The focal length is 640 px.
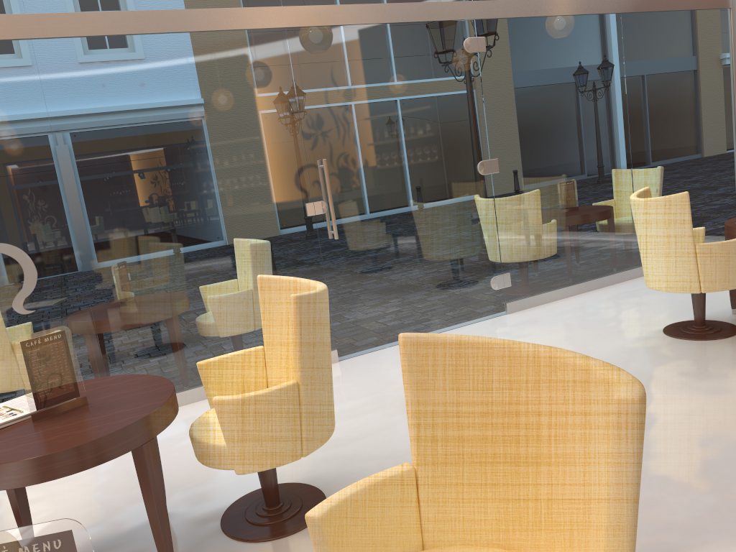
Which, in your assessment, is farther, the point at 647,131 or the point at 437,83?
the point at 647,131

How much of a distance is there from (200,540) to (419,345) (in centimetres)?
166

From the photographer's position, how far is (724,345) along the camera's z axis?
4.11m

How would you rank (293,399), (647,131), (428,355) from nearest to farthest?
(428,355), (293,399), (647,131)

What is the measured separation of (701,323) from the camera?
4.43m

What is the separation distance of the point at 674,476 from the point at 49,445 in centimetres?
244

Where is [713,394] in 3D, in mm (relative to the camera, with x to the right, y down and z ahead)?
(1845, 635, 3405)

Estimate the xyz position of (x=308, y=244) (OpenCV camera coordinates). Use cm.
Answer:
(-44, -24, 477)

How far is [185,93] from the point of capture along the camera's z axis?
169 inches

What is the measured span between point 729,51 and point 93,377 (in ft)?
22.1

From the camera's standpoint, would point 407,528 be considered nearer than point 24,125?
Yes

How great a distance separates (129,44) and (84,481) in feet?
8.82

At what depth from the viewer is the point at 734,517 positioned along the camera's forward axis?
235 centimetres

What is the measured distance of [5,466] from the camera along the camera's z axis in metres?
2.08

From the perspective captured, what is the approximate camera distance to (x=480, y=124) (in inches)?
210

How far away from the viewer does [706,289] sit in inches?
161

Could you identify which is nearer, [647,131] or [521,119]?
[521,119]

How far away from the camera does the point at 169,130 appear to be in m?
4.27

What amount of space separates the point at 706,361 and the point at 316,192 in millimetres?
2839

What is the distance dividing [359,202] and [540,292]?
197 cm

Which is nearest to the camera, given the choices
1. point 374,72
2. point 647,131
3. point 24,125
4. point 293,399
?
point 293,399

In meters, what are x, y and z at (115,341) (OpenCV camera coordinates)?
(-1.68, 0.44, 4.24)

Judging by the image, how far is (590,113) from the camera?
584cm
